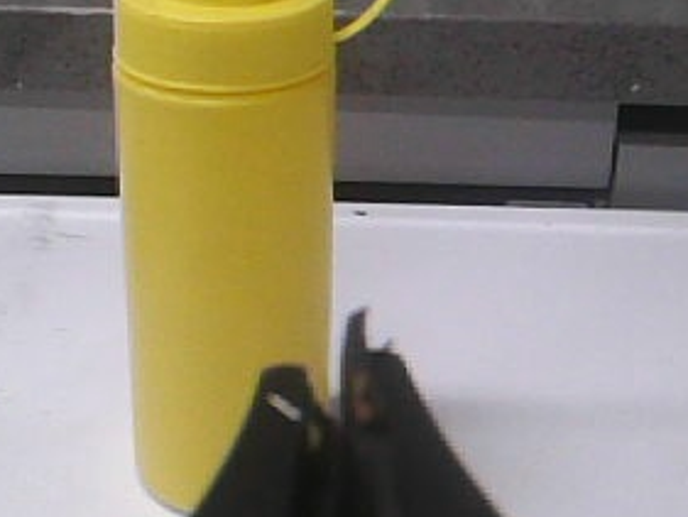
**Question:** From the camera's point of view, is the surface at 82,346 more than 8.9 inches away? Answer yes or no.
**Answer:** Yes.

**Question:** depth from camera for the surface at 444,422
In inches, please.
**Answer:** 16.8 inches.

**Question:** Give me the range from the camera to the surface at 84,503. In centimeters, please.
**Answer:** 38.5 centimeters.

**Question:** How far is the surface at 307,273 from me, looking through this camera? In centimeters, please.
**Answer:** 34.4 centimeters.

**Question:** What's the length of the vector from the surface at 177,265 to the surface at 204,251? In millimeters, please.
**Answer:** 9 millimeters.

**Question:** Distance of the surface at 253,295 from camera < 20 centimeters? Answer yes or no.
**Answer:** No.

